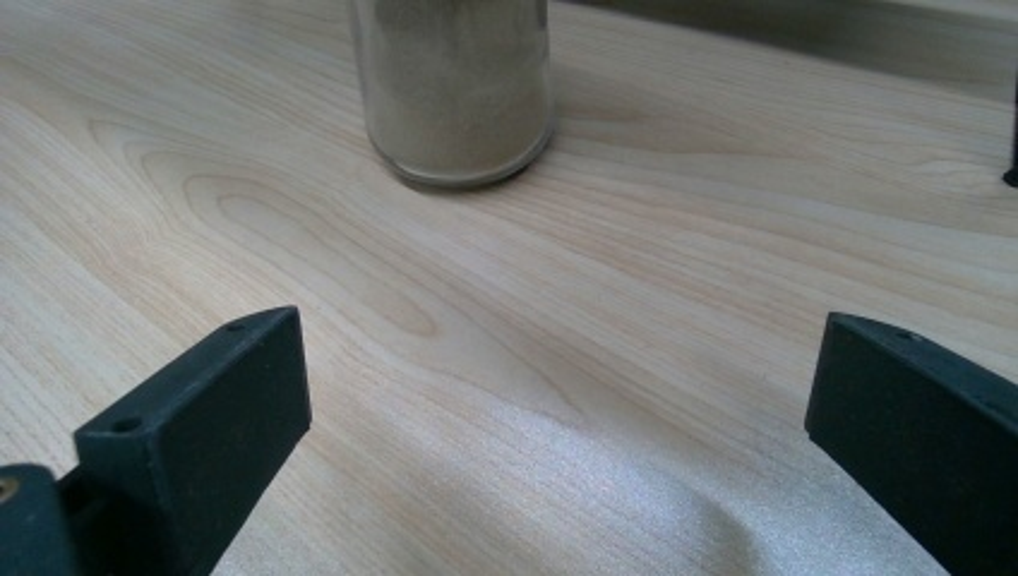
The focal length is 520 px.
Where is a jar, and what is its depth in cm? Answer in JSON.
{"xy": [450, 54], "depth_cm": 12.8}
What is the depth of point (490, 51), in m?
0.130
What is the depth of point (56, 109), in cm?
19.7
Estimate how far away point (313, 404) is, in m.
0.109
